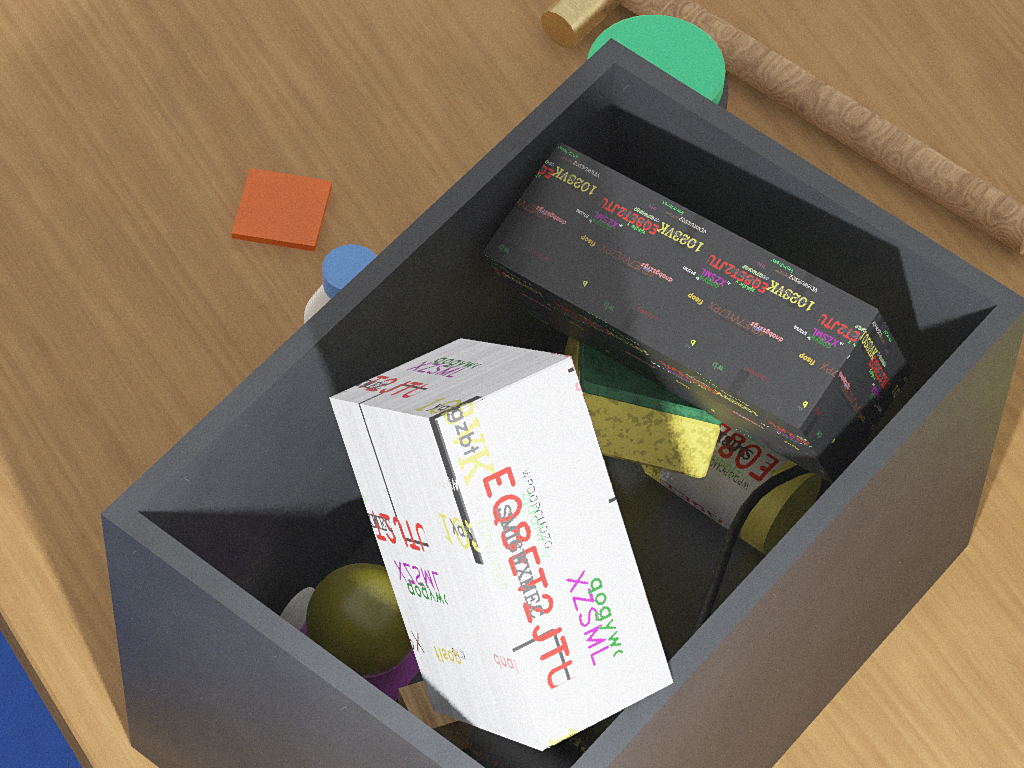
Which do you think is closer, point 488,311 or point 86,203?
point 488,311

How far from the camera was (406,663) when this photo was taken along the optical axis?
66.11 inches

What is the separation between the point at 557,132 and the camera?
1.700 meters

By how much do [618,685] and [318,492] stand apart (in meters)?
0.275

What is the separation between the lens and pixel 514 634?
145.9cm

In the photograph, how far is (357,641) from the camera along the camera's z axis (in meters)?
1.636

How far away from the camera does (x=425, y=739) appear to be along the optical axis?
58.35 inches

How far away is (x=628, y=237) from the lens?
5.445 ft

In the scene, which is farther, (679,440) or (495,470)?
(679,440)

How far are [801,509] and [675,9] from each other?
0.356 meters

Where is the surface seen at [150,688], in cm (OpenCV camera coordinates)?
(-17.8, 15.0, 165.1)

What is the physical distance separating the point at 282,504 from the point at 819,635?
0.902ft

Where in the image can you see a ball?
[359, 619]

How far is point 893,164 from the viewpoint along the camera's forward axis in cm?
193.9

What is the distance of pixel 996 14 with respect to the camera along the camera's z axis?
2030 mm

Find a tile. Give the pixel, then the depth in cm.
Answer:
(282,209), 192.2 cm

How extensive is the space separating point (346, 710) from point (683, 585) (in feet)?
1.082

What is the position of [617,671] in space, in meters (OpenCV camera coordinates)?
(0.047, 0.127, 1.486)

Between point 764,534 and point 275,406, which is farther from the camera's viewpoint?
point 764,534
